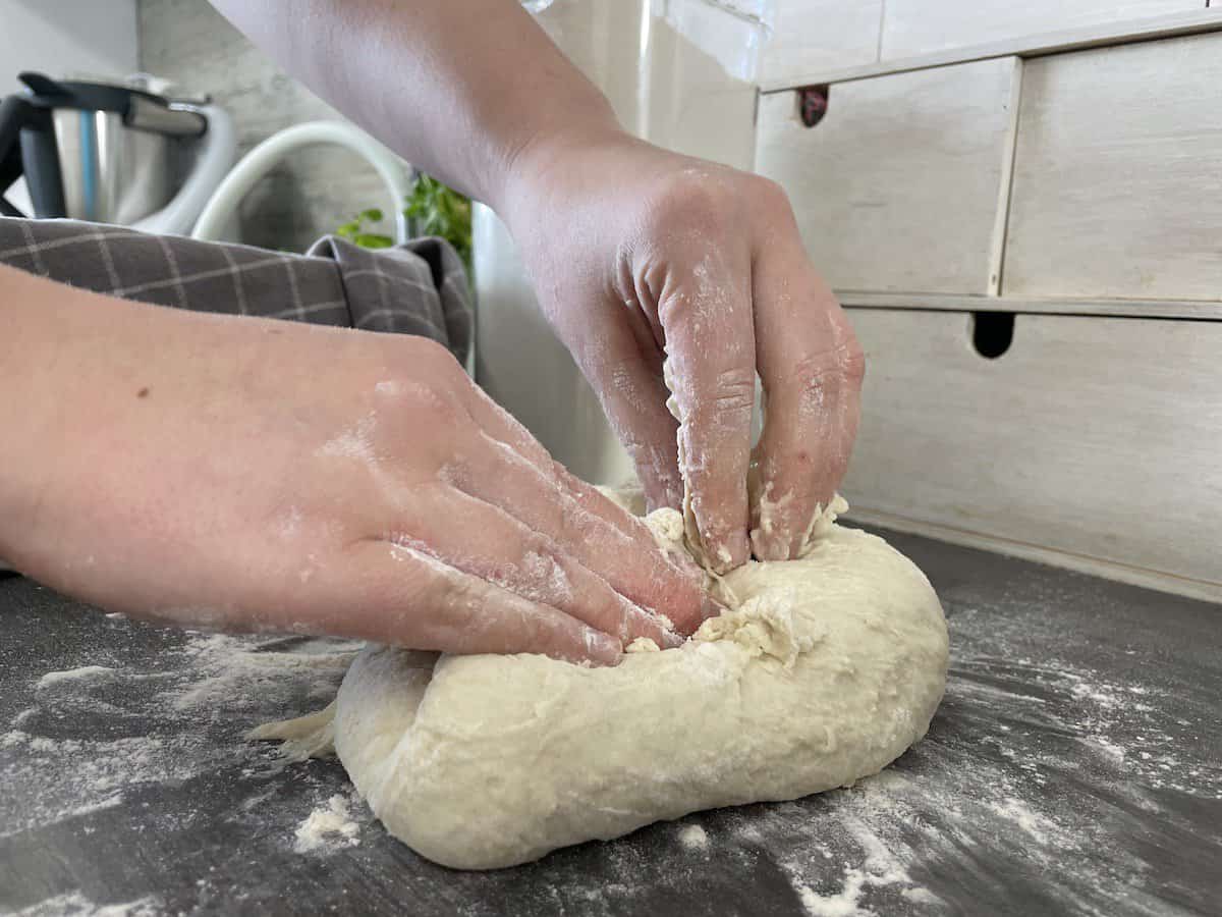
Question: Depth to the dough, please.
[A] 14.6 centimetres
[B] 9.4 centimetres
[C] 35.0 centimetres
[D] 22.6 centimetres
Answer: C

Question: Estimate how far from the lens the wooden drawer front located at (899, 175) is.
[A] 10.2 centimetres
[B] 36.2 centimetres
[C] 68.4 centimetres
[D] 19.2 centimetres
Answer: C

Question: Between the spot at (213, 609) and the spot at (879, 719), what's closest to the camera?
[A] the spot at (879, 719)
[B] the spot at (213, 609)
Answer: B

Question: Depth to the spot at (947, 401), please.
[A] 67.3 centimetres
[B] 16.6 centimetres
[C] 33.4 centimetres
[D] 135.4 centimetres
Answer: A

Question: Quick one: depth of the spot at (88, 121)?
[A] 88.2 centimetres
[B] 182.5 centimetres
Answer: A

